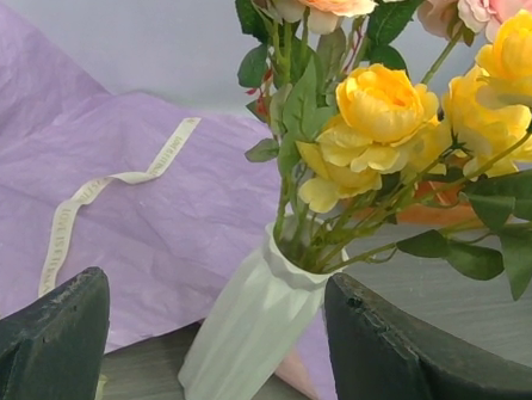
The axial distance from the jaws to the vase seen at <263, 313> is 12 centimetres.
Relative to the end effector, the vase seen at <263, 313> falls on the right.
